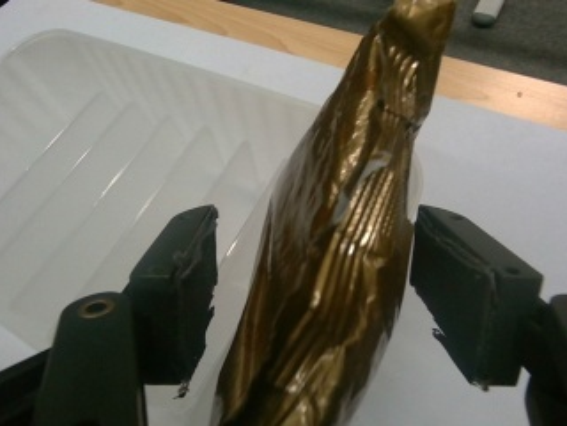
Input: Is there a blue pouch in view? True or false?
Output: False.
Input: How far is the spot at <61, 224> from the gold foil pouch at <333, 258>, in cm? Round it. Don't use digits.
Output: Nineteen centimetres.
